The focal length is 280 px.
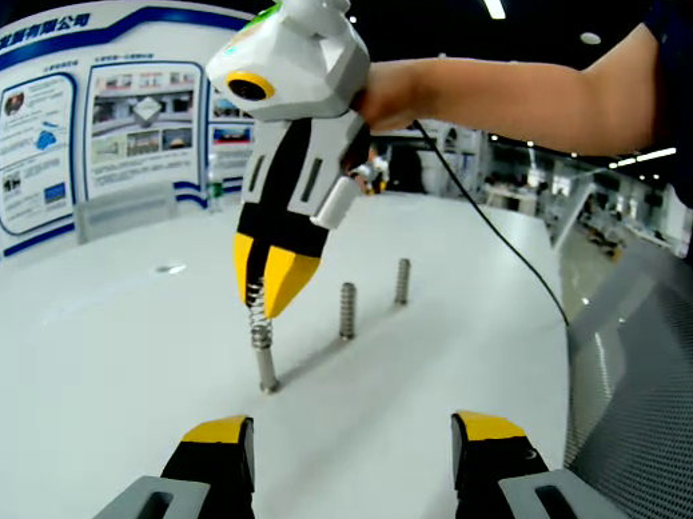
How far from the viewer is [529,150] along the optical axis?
4098 millimetres

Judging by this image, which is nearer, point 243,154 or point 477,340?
point 477,340

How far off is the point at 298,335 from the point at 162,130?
210.5 cm

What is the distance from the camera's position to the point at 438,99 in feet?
0.603

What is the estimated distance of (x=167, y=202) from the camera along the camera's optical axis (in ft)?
2.957

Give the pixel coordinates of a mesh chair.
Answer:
(660, 360)

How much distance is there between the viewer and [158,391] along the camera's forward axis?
0.585 ft

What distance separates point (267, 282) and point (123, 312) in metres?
0.284

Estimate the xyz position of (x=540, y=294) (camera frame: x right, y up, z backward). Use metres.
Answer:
(0.316, -0.049, -0.383)

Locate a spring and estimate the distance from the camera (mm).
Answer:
[257,308], 178 mm

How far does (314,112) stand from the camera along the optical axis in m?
0.141

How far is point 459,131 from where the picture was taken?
9.052 feet

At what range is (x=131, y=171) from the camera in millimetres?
1488

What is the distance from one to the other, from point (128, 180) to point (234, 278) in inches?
71.96

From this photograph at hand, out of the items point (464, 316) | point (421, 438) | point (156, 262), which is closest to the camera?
point (421, 438)

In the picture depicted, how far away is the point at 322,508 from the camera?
0.109 m

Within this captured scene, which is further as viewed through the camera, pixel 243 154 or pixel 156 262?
pixel 243 154

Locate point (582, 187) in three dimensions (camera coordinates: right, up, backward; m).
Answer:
(0.948, 0.321, -0.825)

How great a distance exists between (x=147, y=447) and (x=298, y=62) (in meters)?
0.246
